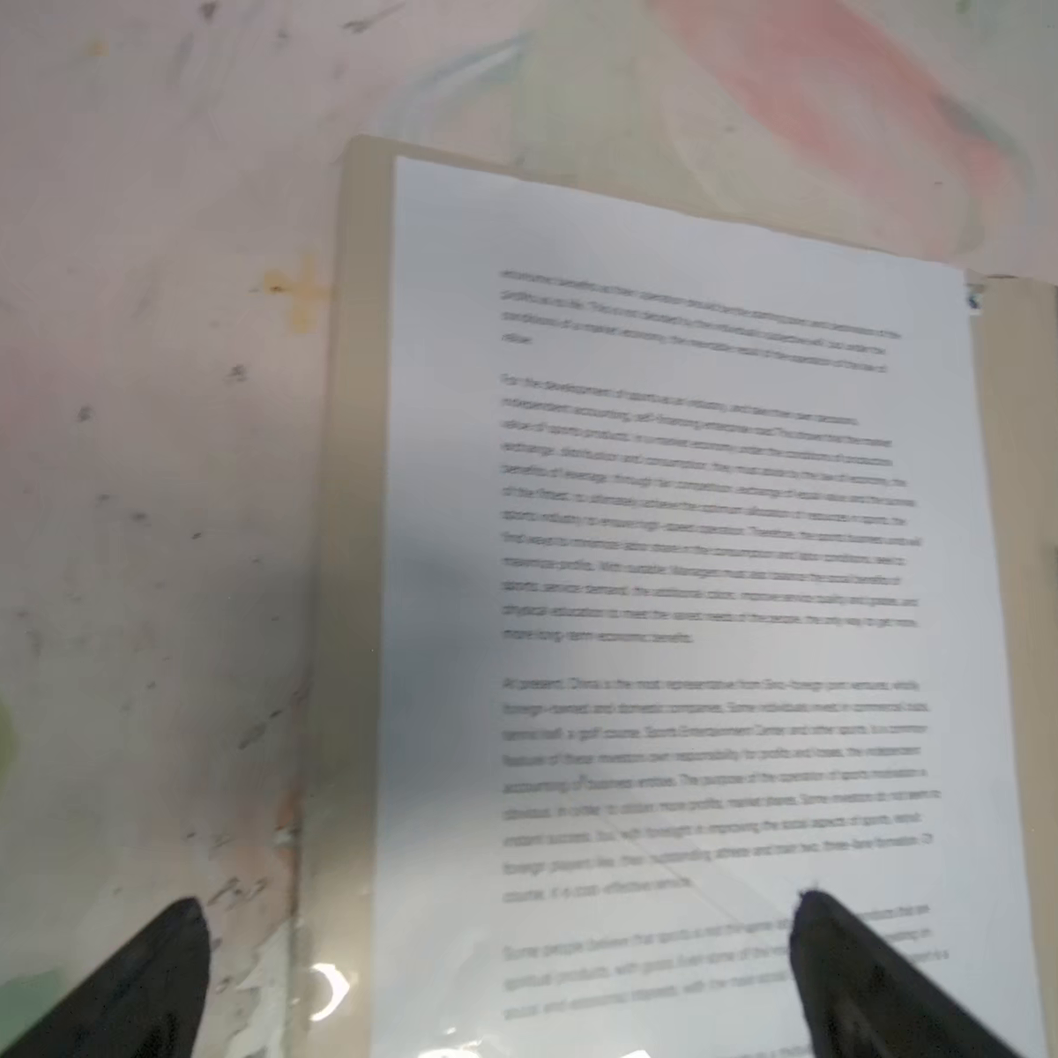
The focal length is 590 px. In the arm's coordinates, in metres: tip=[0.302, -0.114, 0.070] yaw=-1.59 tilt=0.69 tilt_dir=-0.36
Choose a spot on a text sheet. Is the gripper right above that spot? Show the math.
Text sheet: at (680, 551)
Where the gripper would land: (428, 830)
Gap right in the image ~ 0.076 m
Gap up in the image ~ 0.071 m
Image right, in the arm's axes = (cos(yaw), sin(yaw)) = (cos(-1.59), sin(-1.59)) = (-0.019, -1.000)
Image up, in the arm's axes = (-sin(yaw), cos(yaw)) = (1.000, -0.019)
Move = gap right * image right + gap up * image up = 0.076 * (-0.019, -1.000) + 0.071 * (1.000, -0.019) = (0.070, -0.077) m
Target = tip + move = (0.302, -0.114) + (0.070, -0.077) = (0.372, -0.191) m
Distance to move = sqrt(0.070**2 + (-0.077)**2) = 0.104 m
Lined up (within 0.02 m)? 0.104 >= 0.02, so no
